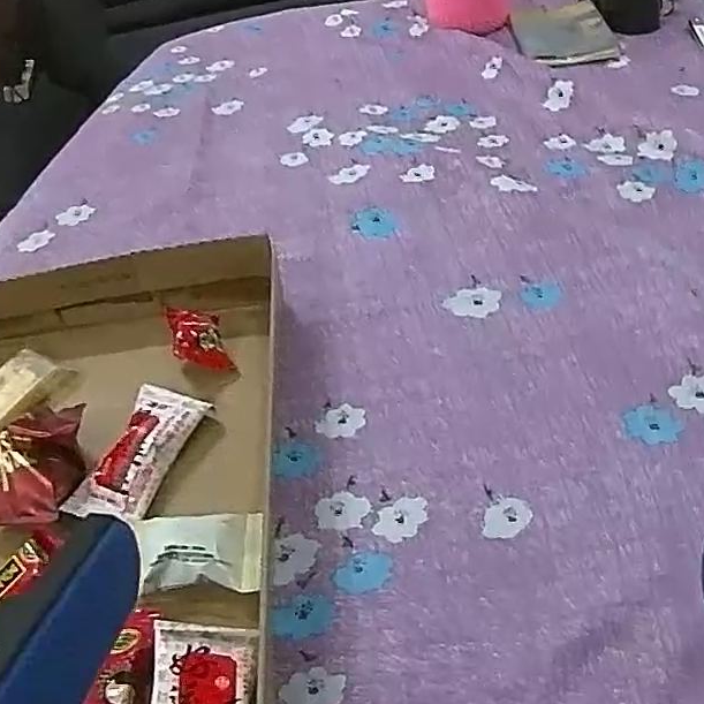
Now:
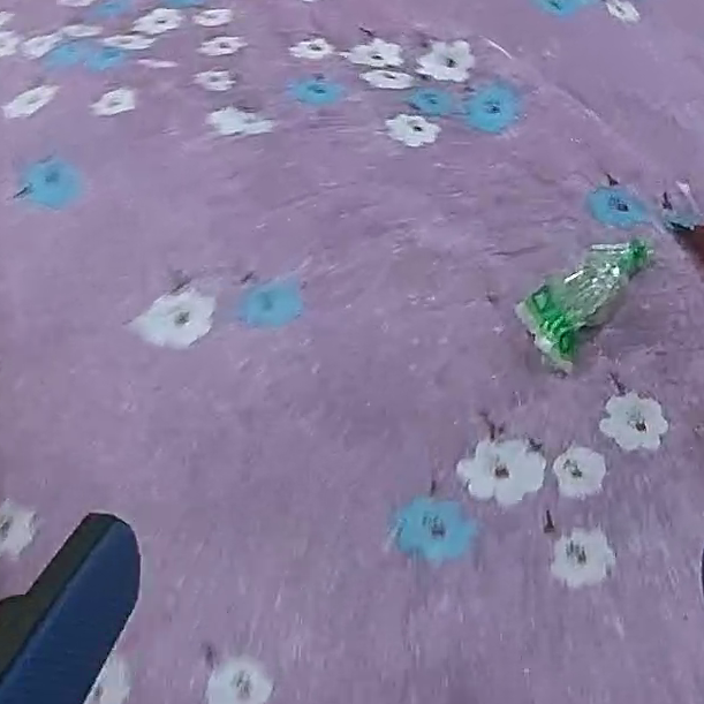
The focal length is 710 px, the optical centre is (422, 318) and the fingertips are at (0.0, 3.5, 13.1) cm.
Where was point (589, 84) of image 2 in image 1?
out of view
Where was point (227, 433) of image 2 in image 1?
[509, 369]
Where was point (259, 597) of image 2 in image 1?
[527, 461]
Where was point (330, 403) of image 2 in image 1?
[581, 352]
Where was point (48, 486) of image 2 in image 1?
[377, 397]
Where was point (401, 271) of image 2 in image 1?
[631, 276]
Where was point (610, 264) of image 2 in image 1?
out of view
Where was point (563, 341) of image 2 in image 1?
out of view
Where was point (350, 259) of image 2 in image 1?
[595, 269]
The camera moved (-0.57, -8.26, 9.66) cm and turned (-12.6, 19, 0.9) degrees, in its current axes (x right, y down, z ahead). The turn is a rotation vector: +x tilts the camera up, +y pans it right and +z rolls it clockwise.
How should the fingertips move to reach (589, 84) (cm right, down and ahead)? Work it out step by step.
In image 1: out of view, so can't triangulate
Estimated depth: about 33.2 cm
Right of the camera: about 8.3 cm
Down from the camera: about -11.6 cm
From the fingertips = (right, down, depth) - fingertips = (8.3, -11.6, 33.2) - (0.0, 3.5, 13.1) = (8.3, -15.1, 20.1) cm
Between the fingers? no
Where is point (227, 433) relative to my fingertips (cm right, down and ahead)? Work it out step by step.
In image 1: (509, 369)
Lens distortion: small
Without the rotation = (509, 369) rotated by (12.6, -19, -0.9) degrees = (269, 211)
Shift in y = 211 - 433 = -222 px
Pixels from centre = 211 - 318 = -107 px
Depth = (focal length * move down - pixels from centre * move ahead) / shift = (710 * (-8.26) - (-107) * 9.66) / (-222) = (-5864.6 - (-1033.62)) / (-222) = -4830.98 / (-222) = 21.8 cm
Right of the camera: about -6.2 cm
Down from the camera: about 3.7 cm
From the fingertips = (right, down, depth) - fingertips = (-6.2, 3.7, 21.8) - (0.0, 3.5, 13.1) = (-6.2, 0.2, 8.7) cm
Between the fingers? no
